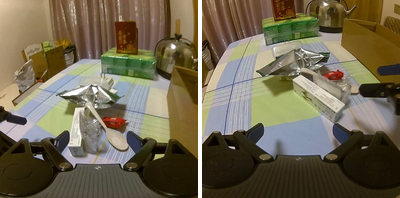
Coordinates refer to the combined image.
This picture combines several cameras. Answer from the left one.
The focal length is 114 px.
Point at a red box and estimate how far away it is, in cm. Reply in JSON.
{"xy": [126, 38], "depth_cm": 45.9}
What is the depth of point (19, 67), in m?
1.364
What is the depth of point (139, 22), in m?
1.070
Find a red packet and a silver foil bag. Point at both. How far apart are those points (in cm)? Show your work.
Red packet: pixel (113, 121), depth ~ 27.9 cm
Silver foil bag: pixel (92, 97), depth ~ 31.8 cm
Gap across the image ~ 8.3 cm
Depth gap = 31.8 - 27.9 = 3.9 cm
Straight-line distance = sqrt(gap across the image**2 + depth gap**2) = sqrt(8.3**2 + 3.9**2) = 9.2 cm
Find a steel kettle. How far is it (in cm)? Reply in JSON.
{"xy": [176, 53], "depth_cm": 41.4}
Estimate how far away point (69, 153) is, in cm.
23.6
